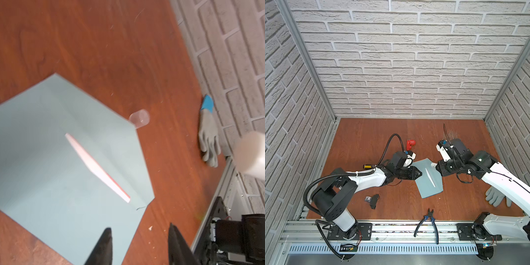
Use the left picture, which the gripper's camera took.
[request] What about the big light blue paper envelope seen at (24, 164), within 10 inches of the jaw tips? Answer yes or no.
[reply] yes
